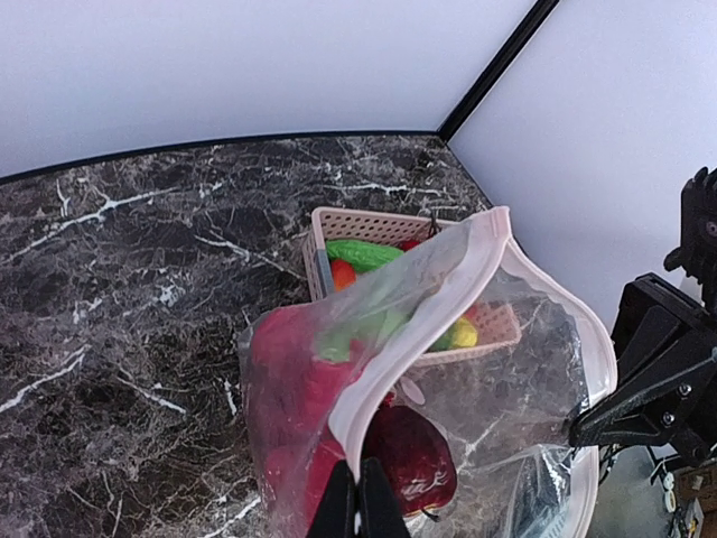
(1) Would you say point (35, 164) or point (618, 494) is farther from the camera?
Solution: point (618, 494)
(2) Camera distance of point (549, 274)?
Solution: 81 cm
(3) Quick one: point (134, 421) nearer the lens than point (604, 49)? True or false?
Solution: true
